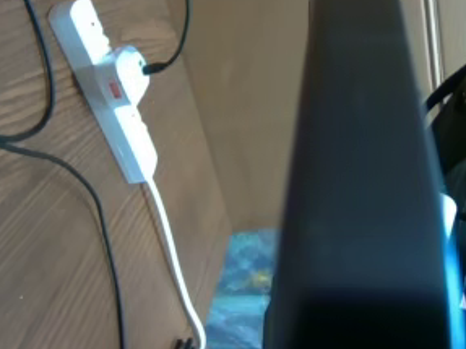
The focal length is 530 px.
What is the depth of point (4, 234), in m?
0.39
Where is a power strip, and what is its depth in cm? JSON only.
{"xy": [112, 78], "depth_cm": 52.5}
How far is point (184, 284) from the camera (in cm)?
72.4
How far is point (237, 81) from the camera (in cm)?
96.1
